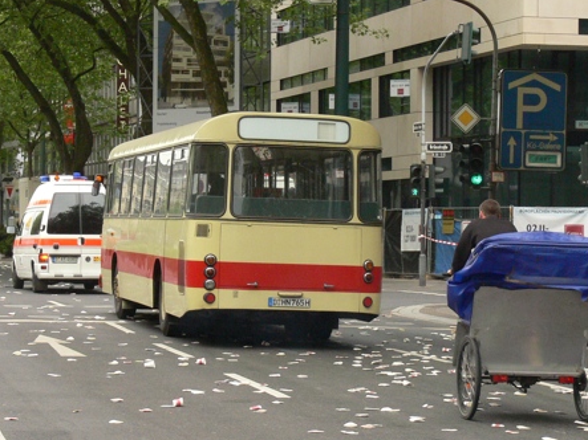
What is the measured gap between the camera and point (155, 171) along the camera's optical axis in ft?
74.2

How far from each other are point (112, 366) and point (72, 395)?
2.90m

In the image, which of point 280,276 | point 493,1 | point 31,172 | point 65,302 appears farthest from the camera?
point 31,172

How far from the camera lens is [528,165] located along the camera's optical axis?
2666 cm

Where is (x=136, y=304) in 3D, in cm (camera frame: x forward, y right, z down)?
(2470, -256, 137)

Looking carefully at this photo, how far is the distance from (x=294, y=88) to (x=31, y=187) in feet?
38.0

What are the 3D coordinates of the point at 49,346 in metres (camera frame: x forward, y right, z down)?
(19.24, -3.09, 1.60)

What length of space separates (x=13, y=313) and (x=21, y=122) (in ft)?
143

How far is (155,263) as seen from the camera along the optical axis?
21.9 meters

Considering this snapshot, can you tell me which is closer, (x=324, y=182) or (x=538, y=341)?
(x=538, y=341)

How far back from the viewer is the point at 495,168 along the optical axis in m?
27.3

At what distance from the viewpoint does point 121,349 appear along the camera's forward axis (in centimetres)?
1892

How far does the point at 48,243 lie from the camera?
35.3m

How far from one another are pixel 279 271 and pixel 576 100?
88.3 feet

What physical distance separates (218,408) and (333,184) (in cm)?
768

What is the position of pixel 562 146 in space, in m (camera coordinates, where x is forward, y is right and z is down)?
(27.65, 4.81, -1.32)

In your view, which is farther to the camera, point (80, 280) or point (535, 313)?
point (80, 280)

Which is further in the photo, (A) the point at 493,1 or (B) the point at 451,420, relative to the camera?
(A) the point at 493,1

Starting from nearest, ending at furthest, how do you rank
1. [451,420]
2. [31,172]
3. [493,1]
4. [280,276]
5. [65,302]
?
[451,420] → [280,276] → [65,302] → [493,1] → [31,172]

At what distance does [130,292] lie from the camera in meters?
24.1

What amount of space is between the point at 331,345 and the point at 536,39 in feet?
80.6

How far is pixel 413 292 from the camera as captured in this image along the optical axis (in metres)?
36.9

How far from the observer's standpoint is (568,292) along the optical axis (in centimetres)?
1253
